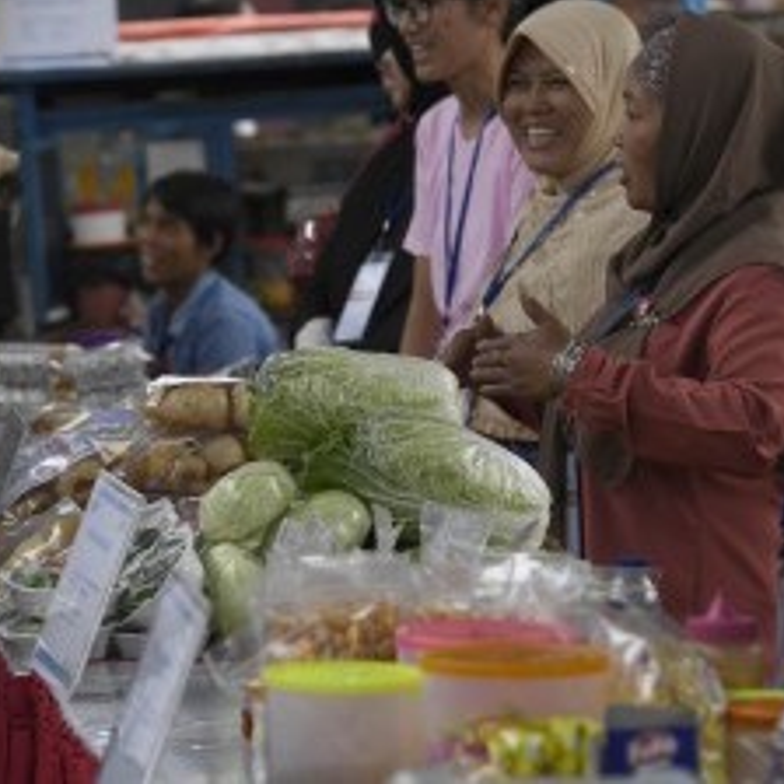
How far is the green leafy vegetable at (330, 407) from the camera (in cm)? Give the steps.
Edge pixels: (248, 413), (464, 413)
Physical size ≈ 28.7 cm
Size in the image = 464 - 248 = 216 px
Focal length ≈ 4800 px
Depth = focal length * physical size / size in the image = 4800 * 28.7 / 216 = 637.8 cm
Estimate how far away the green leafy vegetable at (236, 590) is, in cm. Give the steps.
Edge pixels: (228, 541), (236, 635)
Physical size ≈ 11.0 cm
Size in the image = sqrt((236 - 228)^2 + (635 - 541)^2) = 94 px
Depth = focal length * physical size / size in the image = 4800 * 11.0 / 94 = 561.7 cm
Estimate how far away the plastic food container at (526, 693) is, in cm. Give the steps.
Edge pixels: (425, 696), (611, 669)
Physical size ≈ 15.4 cm
Size in the image = sqrt((611 - 425)^2 + (696 - 669)^2) = 188 px
Depth = focal length * physical size / size in the image = 4800 * 15.4 / 188 = 393.2 cm
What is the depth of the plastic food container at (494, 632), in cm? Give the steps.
Edge pixels: (396, 652), (564, 631)
Physical size ≈ 15.2 cm
Size in the image = sqrt((564 - 396)^2 + (652 - 631)^2) = 169 px
Depth = focal length * physical size / size in the image = 4800 * 15.2 / 169 = 431.7 cm
